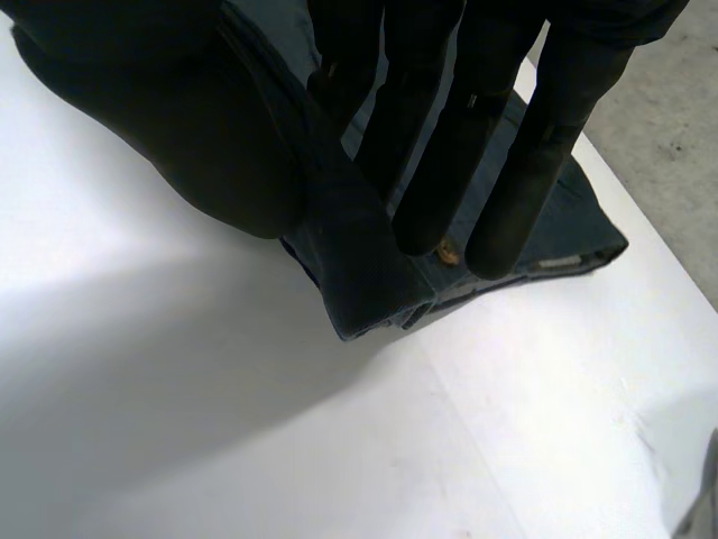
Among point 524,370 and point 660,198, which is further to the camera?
point 660,198

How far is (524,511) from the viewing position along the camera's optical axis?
0.218 meters

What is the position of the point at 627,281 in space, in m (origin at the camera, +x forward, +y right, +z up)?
(0.444, 0.276, -0.016)

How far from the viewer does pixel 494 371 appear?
0.257m

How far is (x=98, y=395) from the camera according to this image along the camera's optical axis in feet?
0.469

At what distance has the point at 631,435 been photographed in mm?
305

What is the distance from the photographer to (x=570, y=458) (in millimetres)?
257

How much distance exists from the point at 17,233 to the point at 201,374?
81 mm

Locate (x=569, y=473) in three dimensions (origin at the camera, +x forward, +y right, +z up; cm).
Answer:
(25.0, 12.2, -11.8)

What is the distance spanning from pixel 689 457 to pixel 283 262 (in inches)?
13.73

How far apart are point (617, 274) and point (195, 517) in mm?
436

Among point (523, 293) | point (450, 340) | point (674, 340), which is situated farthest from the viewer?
point (674, 340)

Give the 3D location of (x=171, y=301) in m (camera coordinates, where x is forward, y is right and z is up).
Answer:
(0.172, -0.072, -0.014)

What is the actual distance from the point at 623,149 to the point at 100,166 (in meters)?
0.666

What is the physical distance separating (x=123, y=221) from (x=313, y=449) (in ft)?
0.389

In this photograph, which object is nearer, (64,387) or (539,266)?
(64,387)

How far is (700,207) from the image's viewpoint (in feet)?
1.880

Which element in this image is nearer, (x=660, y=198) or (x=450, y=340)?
(x=450, y=340)

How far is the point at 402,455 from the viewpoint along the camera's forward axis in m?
0.195

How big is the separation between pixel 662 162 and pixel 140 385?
683 millimetres

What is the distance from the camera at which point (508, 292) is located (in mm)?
305

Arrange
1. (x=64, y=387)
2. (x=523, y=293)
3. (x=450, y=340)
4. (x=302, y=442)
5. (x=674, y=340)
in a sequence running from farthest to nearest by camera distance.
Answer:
(x=674, y=340)
(x=523, y=293)
(x=450, y=340)
(x=302, y=442)
(x=64, y=387)

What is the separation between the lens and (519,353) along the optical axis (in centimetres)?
27.9
